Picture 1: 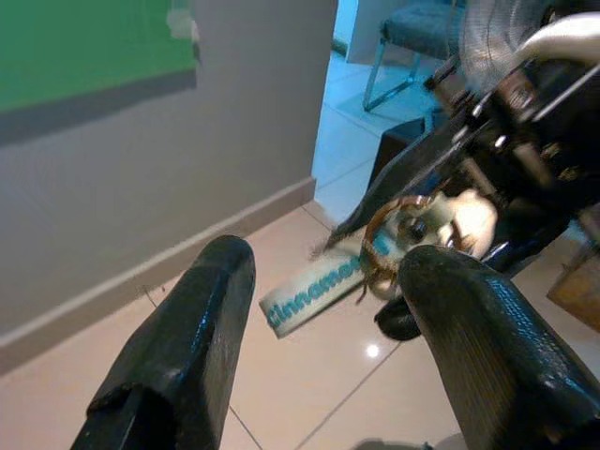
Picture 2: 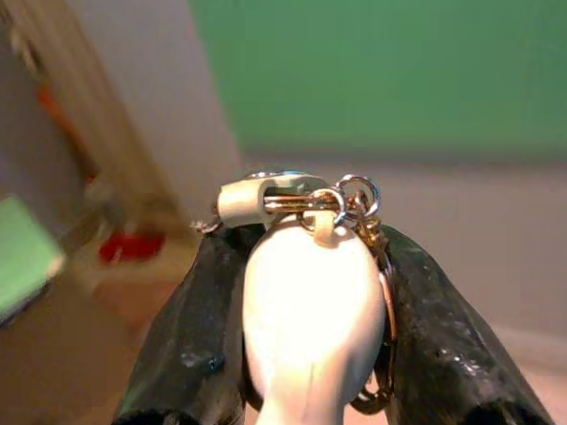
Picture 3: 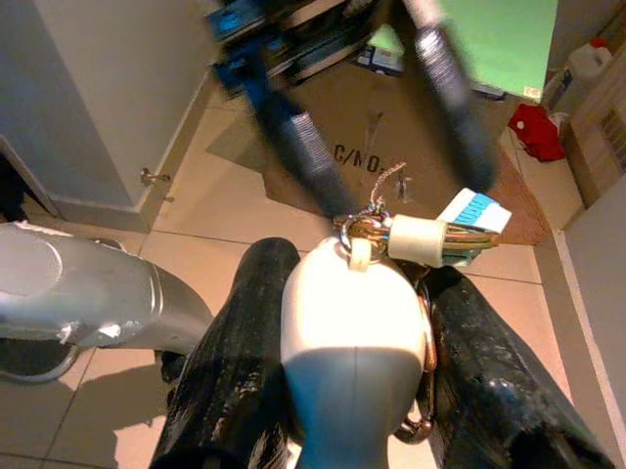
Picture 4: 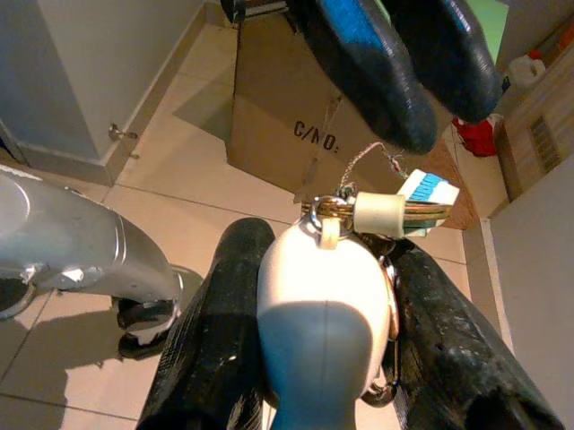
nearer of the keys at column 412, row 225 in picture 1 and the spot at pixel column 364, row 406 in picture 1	the keys at column 412, row 225 in picture 1
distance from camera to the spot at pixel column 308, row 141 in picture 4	0.901 metres
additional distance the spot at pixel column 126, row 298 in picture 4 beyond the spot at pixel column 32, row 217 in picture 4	0.171 metres
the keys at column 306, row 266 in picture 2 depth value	0.071 metres
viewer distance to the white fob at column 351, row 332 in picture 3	0.063 metres
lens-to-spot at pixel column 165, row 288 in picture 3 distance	0.393 metres
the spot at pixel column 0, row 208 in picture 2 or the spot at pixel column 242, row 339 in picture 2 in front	the spot at pixel column 242, row 339 in picture 2
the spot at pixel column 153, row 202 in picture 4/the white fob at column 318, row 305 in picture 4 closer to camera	the white fob at column 318, row 305 in picture 4
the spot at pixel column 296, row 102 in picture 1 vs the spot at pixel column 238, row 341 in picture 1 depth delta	0.823 metres
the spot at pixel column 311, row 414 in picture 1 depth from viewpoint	0.822 metres
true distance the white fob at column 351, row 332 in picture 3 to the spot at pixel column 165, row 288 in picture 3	0.367 metres
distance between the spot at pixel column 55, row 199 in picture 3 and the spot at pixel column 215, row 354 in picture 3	1.089 metres
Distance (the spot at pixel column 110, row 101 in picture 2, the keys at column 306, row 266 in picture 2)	0.856 metres
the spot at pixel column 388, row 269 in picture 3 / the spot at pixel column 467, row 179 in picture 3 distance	0.062 metres
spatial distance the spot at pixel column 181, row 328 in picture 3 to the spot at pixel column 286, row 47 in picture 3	0.352 metres
